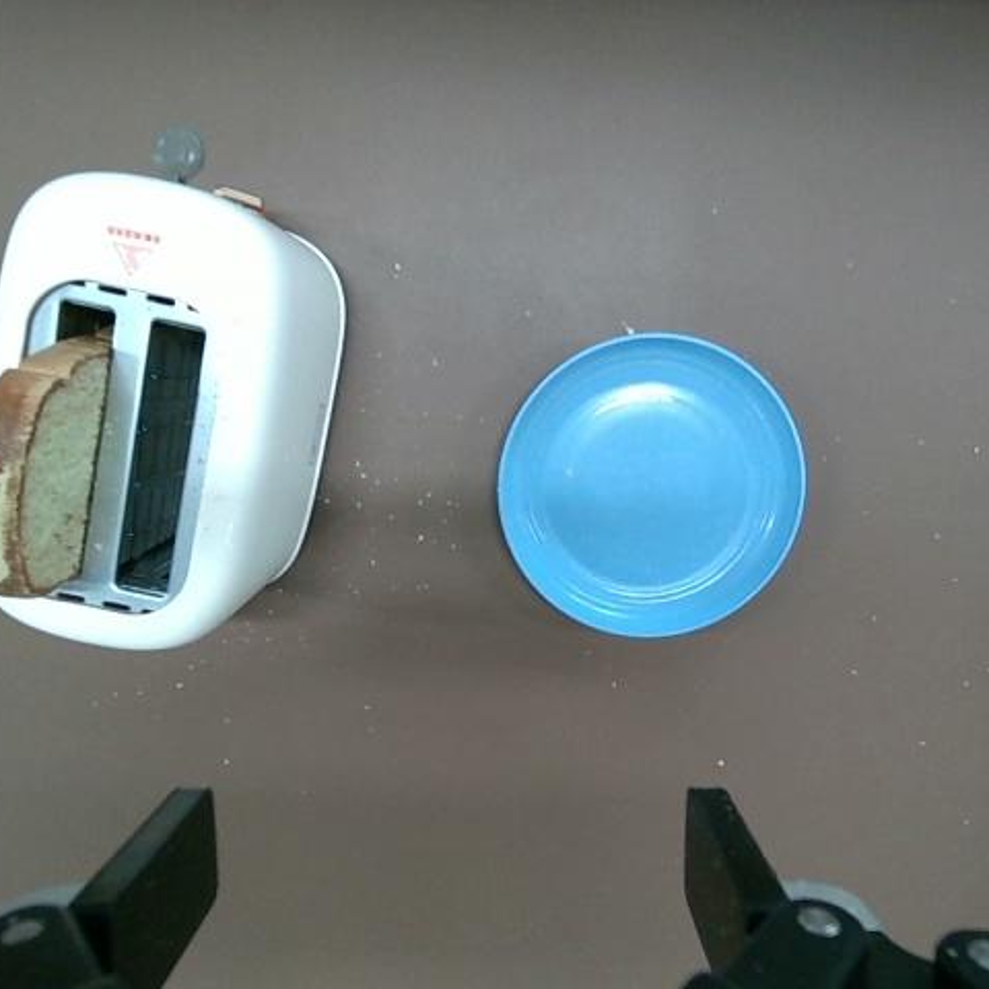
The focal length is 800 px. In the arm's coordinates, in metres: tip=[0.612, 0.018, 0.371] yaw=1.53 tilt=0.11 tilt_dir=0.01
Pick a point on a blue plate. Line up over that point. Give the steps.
Blue plate: at (654, 479)
Going straight down, the gripper lands at: (484, 487)
Error right in the picture ≈ 0.113 m
Error up in the picture ≈ 0.004 m
Picture right, in the arm's axes = (cos(yaw), sin(yaw)) = (cos(1.53), sin(1.53)) = (0.041, 0.999)
Picture up, in the arm's axes = (-sin(yaw), cos(yaw)) = (-0.999, 0.041)
Move = error right × picture right + error up × picture up = 0.113 × (0.041, 0.999) + 0.004 × (-0.999, 0.041) = (0.001, 0.113) m
Target = tip + move = (0.612, 0.018) + (0.001, 0.113) = (0.613, 0.131) m
Distance to move = √(0.001² + 0.113²) = 0.113 m
Lined up before moving (within 0.02 m)? 0.113 ≥ 0.02, so no
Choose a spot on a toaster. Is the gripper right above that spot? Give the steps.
Toaster: at (219, 303)
Going straight down, the gripper lands at: (484, 487)
Error right in the picture ≈ -0.113 m
Error up in the picture ≈ 0.114 m
Picture right, in the arm's axes = (cos(yaw), sin(yaw)) = (cos(1.53), sin(1.53)) = (0.041, 0.999)
Picture up, in the arm's axes = (-sin(yaw), cos(yaw)) = (-0.999, 0.041)
Move = error right × picture right + error up × picture up = -0.113 × (0.041, 0.999) + 0.114 × (-0.999, 0.041) = (-0.119, -0.108) m
Target = tip + move = (0.612, 0.018) + (-0.119, -0.108) = (0.493, -0.090) m
Distance to move = √((-0.119)² + (-0.108)²) = 0.161 m
Lined up (within 0.02 m)? 0.161 ≥ 0.02, so no
